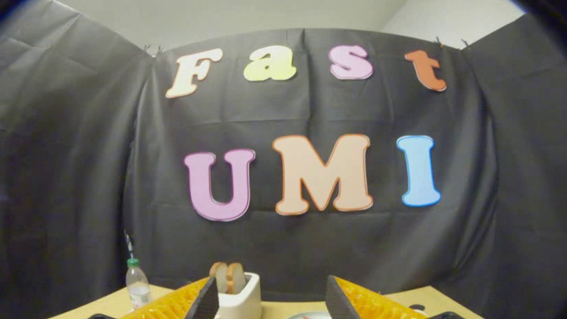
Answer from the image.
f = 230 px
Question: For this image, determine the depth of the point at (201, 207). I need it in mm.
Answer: 813 mm

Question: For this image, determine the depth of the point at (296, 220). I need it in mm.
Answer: 752 mm

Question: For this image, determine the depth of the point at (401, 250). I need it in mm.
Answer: 665 mm

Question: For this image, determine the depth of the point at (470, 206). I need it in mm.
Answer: 621 mm

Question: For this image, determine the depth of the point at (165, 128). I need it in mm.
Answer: 940 mm

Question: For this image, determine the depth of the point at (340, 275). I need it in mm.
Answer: 683 mm

